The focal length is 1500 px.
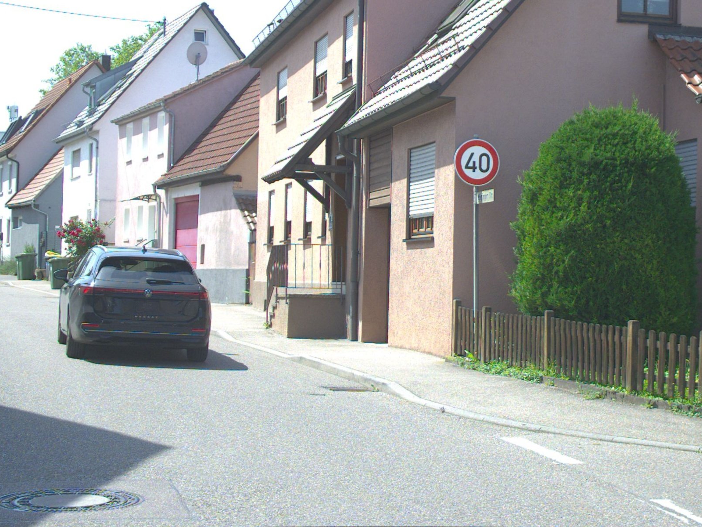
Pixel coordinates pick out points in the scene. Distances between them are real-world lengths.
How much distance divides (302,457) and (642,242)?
729cm

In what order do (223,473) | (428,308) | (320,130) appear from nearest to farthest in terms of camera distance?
(223,473) → (428,308) → (320,130)

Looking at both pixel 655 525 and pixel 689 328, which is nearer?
pixel 655 525

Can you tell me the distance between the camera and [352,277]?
2640 cm

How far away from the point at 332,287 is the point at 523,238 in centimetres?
847

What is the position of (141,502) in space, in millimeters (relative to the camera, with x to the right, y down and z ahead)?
(-1223, 1383, 8790)

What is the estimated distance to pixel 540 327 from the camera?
17135mm

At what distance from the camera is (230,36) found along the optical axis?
57.4 metres

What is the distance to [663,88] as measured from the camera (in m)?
20.1

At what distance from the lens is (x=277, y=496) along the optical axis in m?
9.23

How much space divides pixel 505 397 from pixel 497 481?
5.48 m

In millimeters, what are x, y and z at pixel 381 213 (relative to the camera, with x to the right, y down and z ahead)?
(491, -809, 24365)

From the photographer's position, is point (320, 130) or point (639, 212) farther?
point (320, 130)

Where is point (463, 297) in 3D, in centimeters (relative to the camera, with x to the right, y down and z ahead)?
(145, 44, 1946)

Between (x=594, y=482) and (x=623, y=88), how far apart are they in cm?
1033

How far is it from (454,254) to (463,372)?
2.07 m

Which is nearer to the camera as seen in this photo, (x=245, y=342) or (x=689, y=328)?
(x=689, y=328)

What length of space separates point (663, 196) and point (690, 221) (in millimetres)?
450

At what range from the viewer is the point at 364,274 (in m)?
24.8

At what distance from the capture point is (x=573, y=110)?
1981cm

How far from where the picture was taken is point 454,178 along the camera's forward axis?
785 inches

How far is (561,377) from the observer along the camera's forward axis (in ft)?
54.1

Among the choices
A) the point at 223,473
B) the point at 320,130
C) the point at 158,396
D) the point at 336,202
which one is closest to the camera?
the point at 223,473
